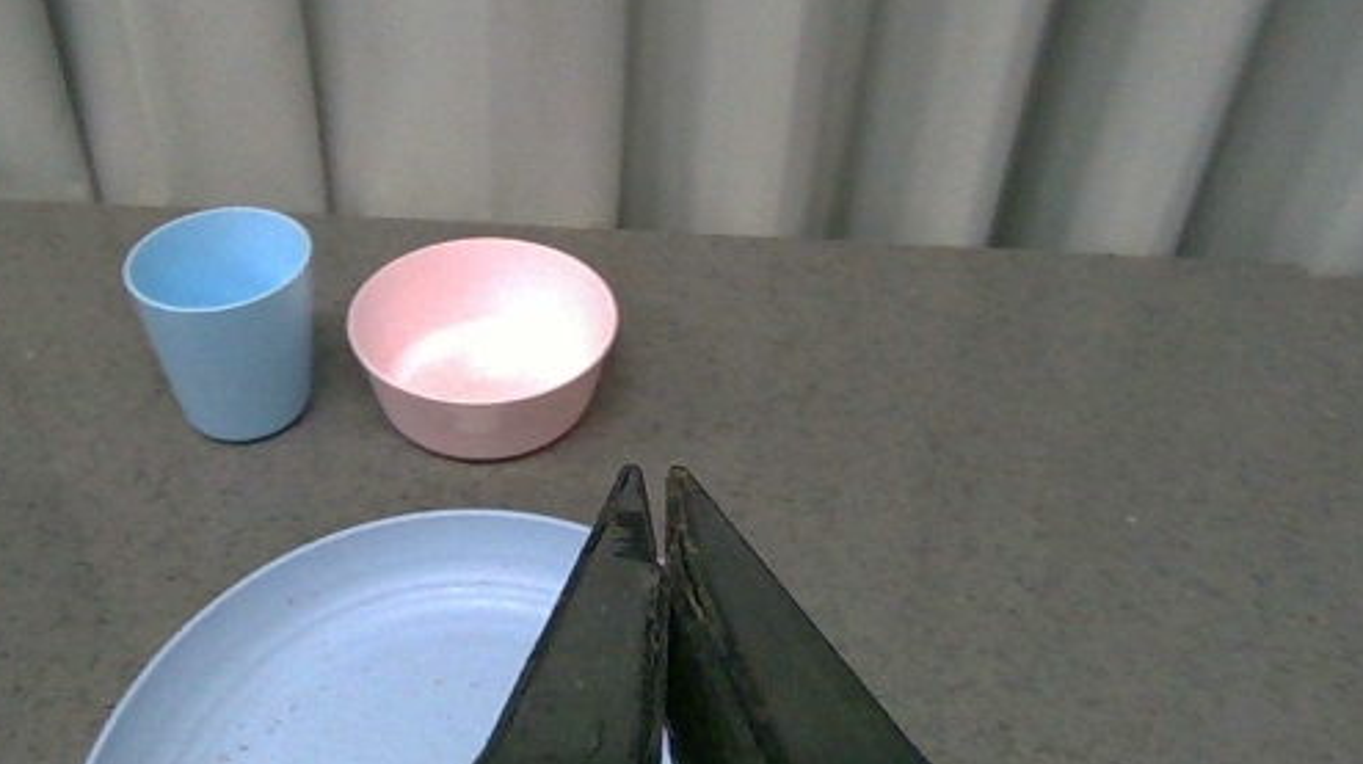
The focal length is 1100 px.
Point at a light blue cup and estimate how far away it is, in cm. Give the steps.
Pixel: (213, 268)
Endpoints: (217, 210), (217, 437)
Apparent size = 437 - 210 = 227 px
True size ≈ 10.4 cm
Depth = focal length × true size / apparent size = 1100 × 10.4 / 227 = 50.4 cm
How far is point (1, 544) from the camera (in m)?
0.446
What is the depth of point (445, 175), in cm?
64.6
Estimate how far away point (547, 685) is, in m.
0.072
